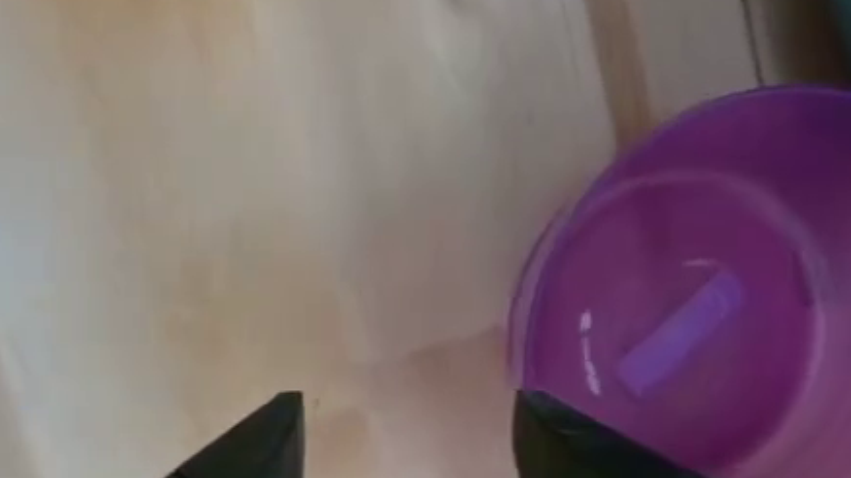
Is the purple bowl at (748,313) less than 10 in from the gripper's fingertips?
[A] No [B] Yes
[B]

